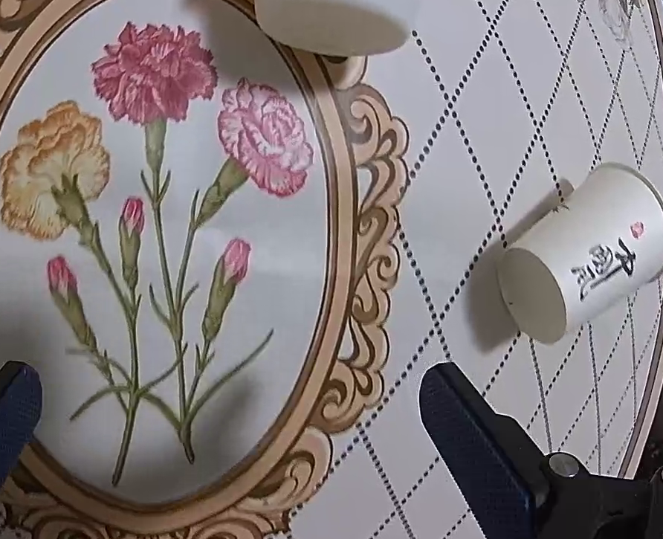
How far away does the spot at (299, 239) sit from the point where this was shot in millimetres? Tell me briefly.
About 193 millimeters.
Estimate depth: the spot at (299, 257). Answer in millimetres. Tell me briefly.
Maybe 194 millimeters.
From the camera, how far is the spot at (47, 225) in millimetres? Tell me briefly.
About 151 millimeters.
what's the real distance the spot at (47, 225) to the spot at (346, 537)
Answer in millimetres. Tell me briefly.
~220 millimeters
For this image, determine the depth of the spot at (171, 331). Answer in millimetres. Tell me briefly.
I'd estimate 175 millimeters.
am i right that the spot at (481, 364) is further from camera than the spot at (366, 30)
yes
I'd like the distance from the camera to the spot at (346, 537). Answer in millimetres. Tell me briefly.
Maybe 227 millimeters.
How far is the spot at (171, 331) to the spot at (299, 239) in millimetres? Tell me briefly.
About 65 millimeters.
